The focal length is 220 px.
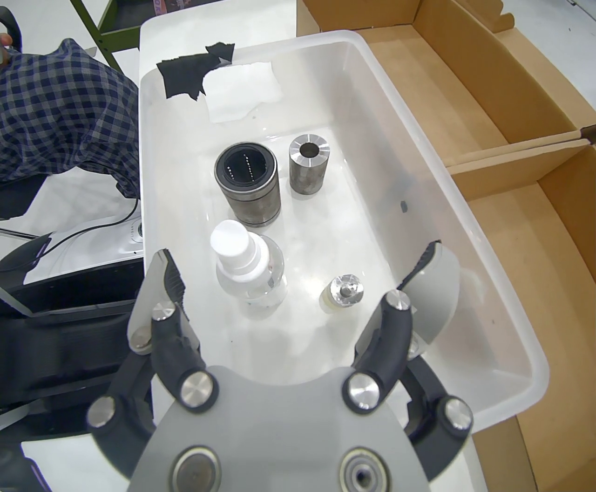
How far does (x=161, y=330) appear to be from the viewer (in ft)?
0.252

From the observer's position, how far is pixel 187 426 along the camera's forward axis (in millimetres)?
51

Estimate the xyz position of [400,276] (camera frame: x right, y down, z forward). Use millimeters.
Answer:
(105, 36, 206)

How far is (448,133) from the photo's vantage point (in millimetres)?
267

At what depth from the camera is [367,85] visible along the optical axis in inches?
7.31

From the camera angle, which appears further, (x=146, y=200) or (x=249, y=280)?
(x=146, y=200)

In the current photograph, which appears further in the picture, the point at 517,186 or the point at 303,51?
the point at 517,186

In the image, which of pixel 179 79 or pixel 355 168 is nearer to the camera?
pixel 179 79

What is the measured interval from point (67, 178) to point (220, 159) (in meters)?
1.229

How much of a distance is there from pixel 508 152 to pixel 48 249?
808mm

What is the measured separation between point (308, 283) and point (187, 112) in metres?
0.207

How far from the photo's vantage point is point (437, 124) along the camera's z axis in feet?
0.894

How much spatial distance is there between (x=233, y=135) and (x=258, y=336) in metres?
0.220

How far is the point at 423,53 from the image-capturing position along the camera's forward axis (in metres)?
0.322

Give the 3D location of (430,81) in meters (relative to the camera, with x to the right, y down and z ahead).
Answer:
(0.204, -0.225, 0.300)

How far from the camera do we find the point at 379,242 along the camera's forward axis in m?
0.225

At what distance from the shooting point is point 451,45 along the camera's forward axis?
295 millimetres

